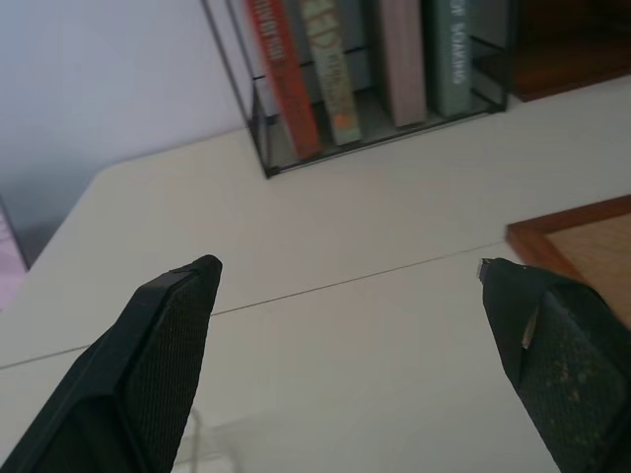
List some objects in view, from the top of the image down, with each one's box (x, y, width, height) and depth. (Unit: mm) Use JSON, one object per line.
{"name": "red book", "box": [247, 0, 73, 159], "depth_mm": 395}
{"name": "green book", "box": [424, 0, 47, 116], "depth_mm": 411}
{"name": "green book", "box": [300, 0, 62, 145], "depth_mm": 400}
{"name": "brown wooden board", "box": [507, 195, 124, 134], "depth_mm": 262}
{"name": "pink book", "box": [0, 208, 27, 102], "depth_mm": 532}

